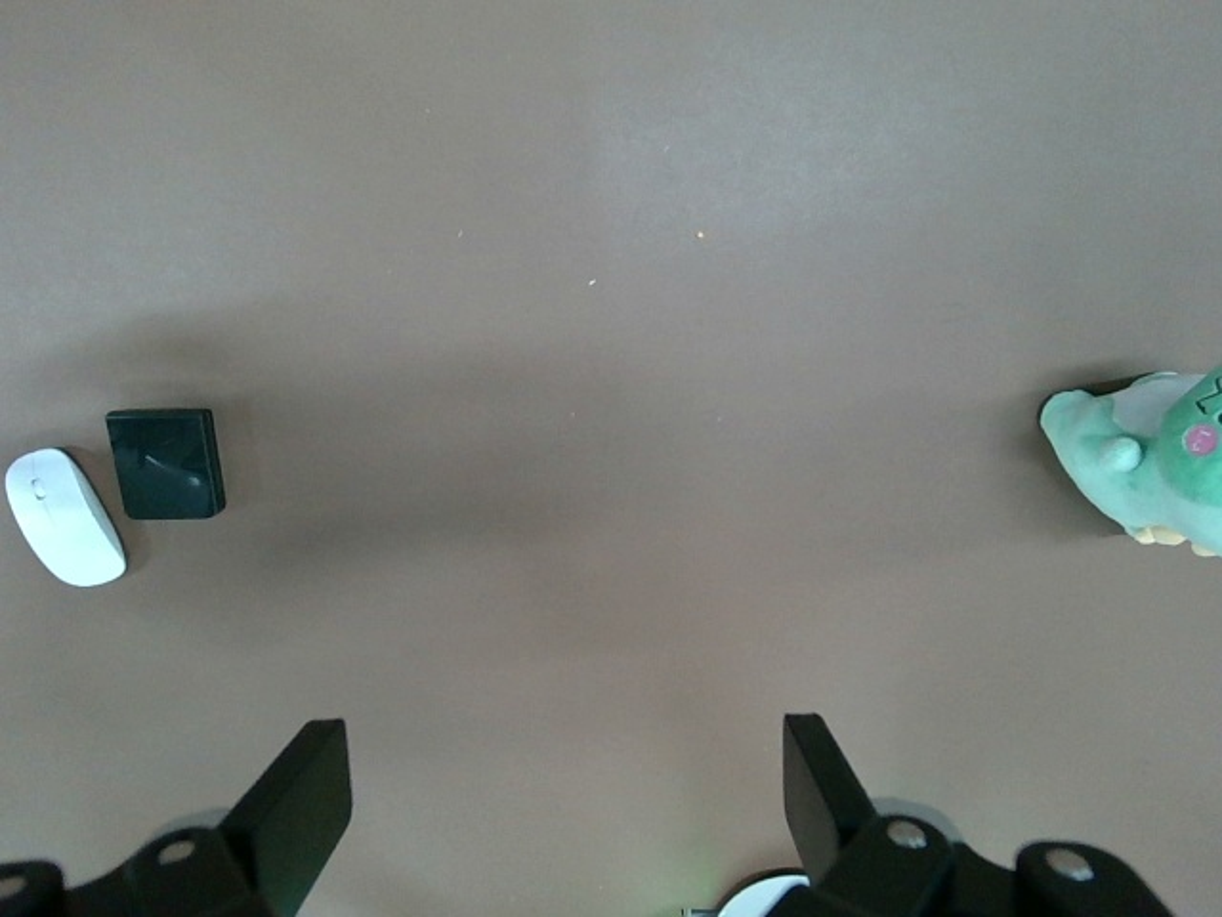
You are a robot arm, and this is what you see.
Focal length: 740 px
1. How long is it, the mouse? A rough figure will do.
112 millimeters.
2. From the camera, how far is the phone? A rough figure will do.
546 millimeters.
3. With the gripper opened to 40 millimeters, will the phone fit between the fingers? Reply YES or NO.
NO.
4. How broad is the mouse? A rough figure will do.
62 millimeters.
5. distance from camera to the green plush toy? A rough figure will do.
465 millimeters.
